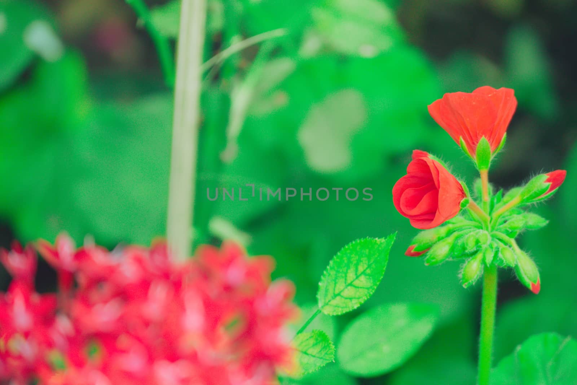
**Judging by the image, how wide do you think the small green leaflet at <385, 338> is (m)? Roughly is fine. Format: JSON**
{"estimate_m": 0.02}

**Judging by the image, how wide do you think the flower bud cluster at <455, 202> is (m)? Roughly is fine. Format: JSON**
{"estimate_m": 0.05}

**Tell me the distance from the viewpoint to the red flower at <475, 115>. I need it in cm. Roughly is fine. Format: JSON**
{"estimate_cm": 21}

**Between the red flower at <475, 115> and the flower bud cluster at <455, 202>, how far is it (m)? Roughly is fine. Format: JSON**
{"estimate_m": 0.03}

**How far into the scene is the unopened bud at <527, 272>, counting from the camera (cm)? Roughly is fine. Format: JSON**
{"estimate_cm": 21}

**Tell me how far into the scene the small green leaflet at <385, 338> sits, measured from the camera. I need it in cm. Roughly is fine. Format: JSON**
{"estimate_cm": 23}

